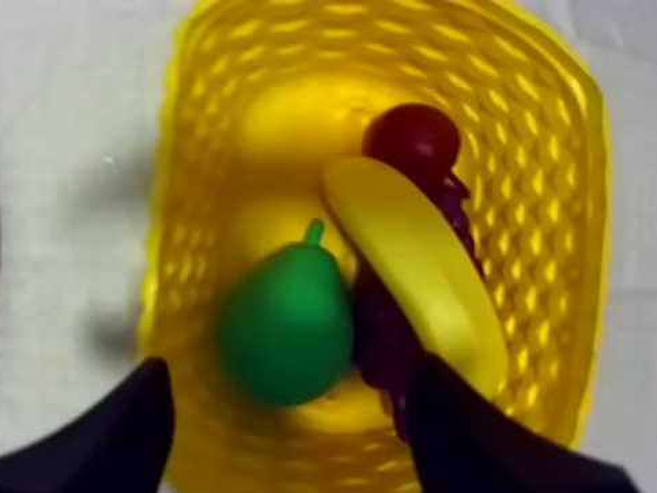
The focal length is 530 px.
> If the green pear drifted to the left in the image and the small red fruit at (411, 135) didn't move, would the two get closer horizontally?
no
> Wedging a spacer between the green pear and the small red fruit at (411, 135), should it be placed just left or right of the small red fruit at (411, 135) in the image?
left
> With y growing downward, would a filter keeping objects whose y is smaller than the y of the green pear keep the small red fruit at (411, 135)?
yes
